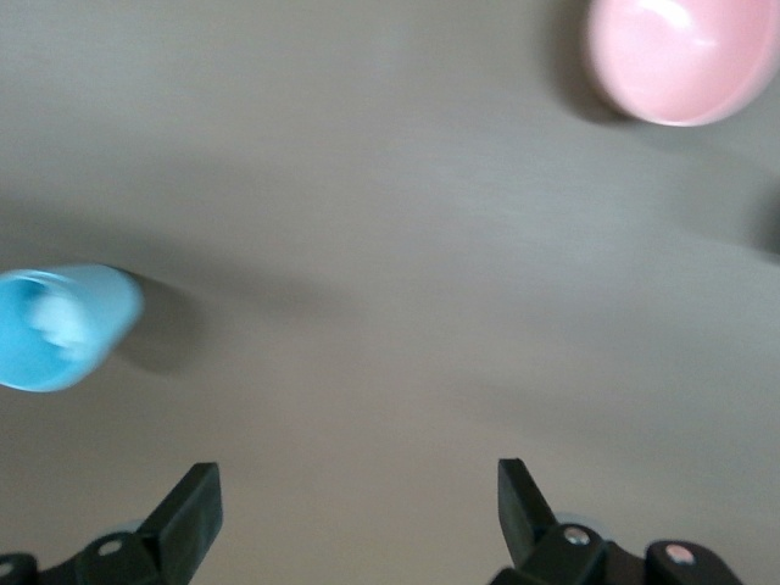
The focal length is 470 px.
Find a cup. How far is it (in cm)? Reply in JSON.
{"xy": [63, 313], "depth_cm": 34.3}
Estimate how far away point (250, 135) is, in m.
0.37
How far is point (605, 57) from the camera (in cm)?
35.4
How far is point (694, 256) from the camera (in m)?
0.43
